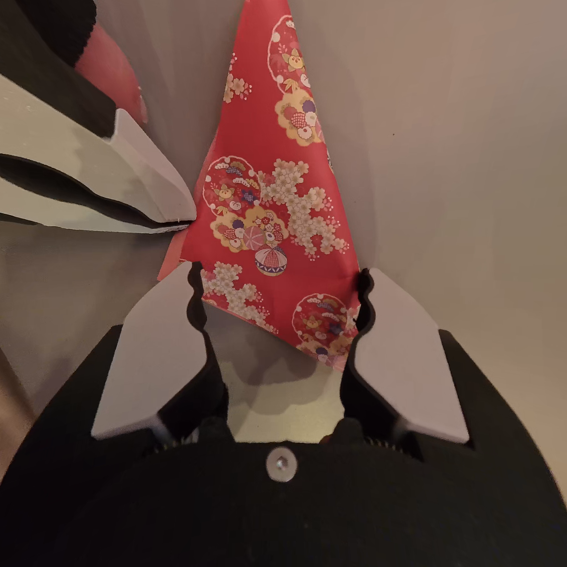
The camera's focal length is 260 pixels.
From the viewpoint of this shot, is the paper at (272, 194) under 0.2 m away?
yes

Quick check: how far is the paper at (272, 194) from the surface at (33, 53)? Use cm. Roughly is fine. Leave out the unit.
8

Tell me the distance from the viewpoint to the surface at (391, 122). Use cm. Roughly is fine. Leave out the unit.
13

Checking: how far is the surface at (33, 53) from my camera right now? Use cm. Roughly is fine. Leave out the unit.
6

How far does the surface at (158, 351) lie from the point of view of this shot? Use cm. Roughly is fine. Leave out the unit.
8

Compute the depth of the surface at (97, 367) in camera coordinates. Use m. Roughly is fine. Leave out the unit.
0.07

